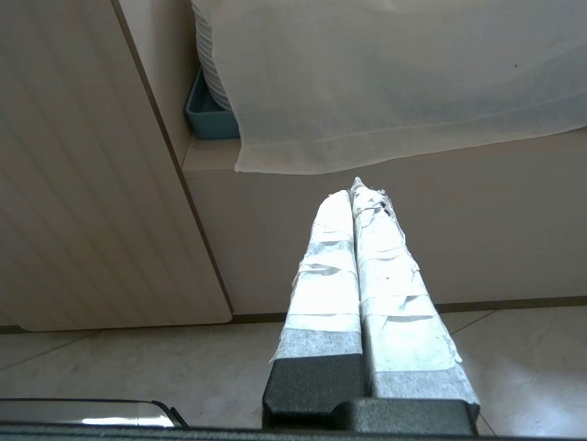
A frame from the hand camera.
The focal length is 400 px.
Which one's nearer, the surface at <98, 98> or the surface at <436, 151>?
1) the surface at <98, 98>
2) the surface at <436, 151>
Answer: 1
Tell me if the surface at <138, 124> is farther away than the surface at <170, 192>.
1) Yes
2) No
Answer: 2
Please tell me the depth of the surface at <405, 66> as seen from the camera.
1) 64 cm
2) 45 cm
Answer: 2
Find the depth of the surface at <455, 33>.
1) 21 cm
2) 43 cm
Answer: 2
What depth would a depth sensor at the camera report for the surface at <531, 117>?
1) 79 cm
2) 30 cm
3) 18 cm
4) 48 cm
Answer: 4
